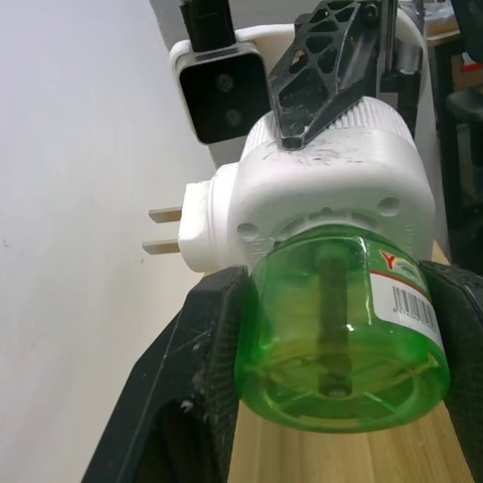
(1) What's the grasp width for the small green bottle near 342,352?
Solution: Approximately 3.8 cm
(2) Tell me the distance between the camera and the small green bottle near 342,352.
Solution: Approximately 6.8 cm
